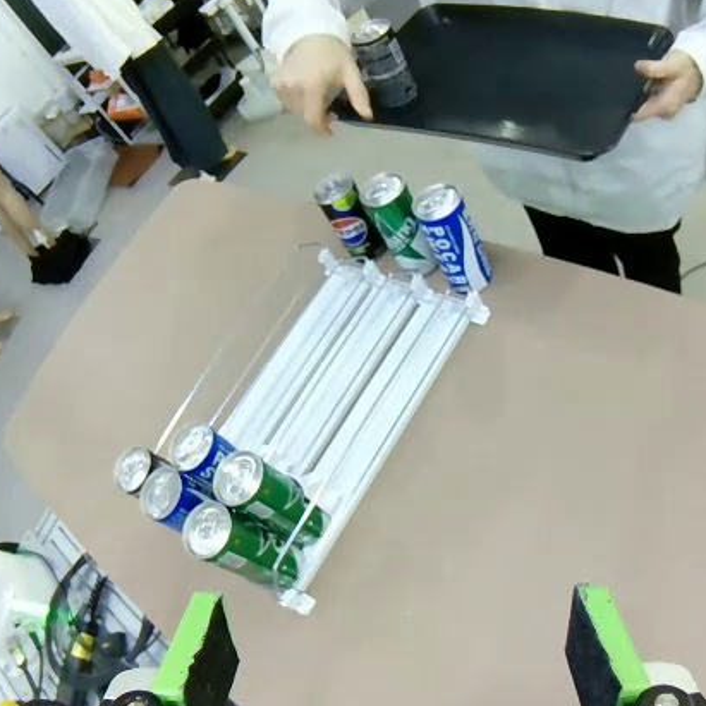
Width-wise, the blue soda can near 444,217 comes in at 50 mm.
